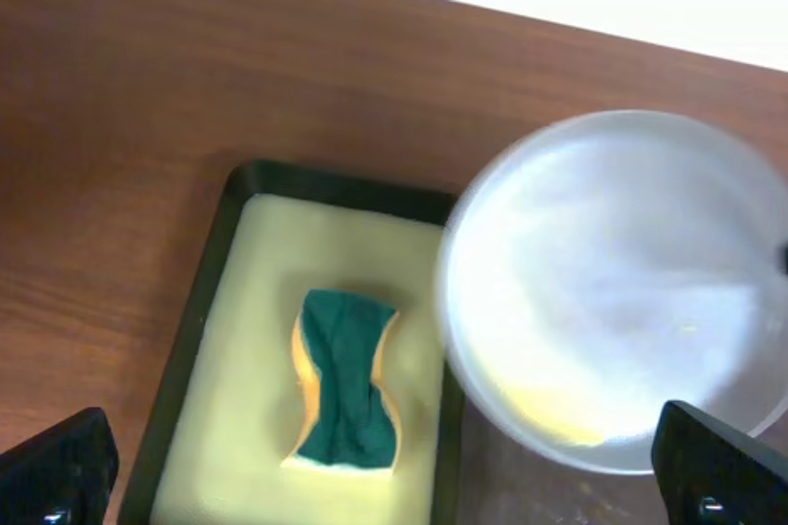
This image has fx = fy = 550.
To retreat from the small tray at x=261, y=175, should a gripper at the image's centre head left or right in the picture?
right
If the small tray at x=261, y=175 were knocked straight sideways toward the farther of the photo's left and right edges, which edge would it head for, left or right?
right
